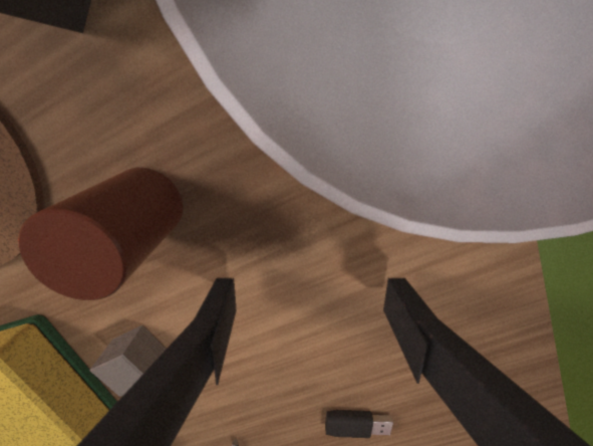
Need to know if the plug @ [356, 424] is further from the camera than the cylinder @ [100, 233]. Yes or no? Yes
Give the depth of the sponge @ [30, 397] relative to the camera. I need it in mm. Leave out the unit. 140
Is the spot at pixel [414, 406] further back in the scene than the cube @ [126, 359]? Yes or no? Yes
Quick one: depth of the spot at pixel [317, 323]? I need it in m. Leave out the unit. 0.156
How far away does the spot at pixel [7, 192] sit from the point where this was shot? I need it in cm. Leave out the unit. 12.6
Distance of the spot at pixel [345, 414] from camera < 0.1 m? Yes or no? No
